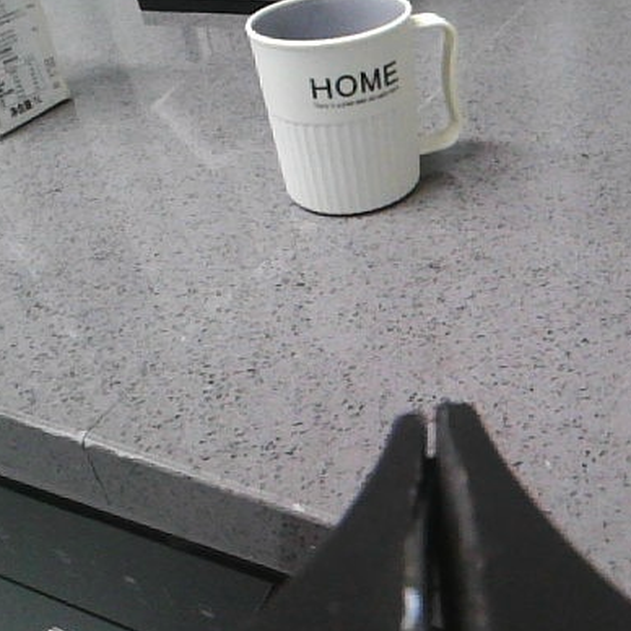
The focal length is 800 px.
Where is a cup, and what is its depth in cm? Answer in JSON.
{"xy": [332, 52], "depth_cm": 36.7}
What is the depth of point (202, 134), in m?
0.527
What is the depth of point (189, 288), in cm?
38.4
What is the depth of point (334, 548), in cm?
7.8
